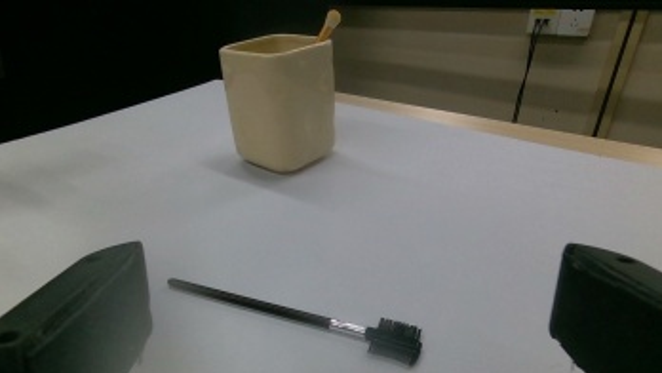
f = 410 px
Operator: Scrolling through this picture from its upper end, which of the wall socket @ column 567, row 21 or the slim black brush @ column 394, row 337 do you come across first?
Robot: The wall socket
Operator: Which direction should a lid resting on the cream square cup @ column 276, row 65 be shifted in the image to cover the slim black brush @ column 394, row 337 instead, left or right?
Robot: Right
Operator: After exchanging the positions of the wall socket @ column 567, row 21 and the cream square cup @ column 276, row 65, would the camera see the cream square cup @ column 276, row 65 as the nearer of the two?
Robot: No
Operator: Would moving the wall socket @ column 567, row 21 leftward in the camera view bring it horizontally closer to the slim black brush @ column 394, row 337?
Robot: Yes
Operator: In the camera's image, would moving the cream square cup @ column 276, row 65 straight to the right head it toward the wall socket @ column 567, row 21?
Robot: Yes
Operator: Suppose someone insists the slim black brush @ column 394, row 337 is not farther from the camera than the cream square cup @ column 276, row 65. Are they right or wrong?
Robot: Right
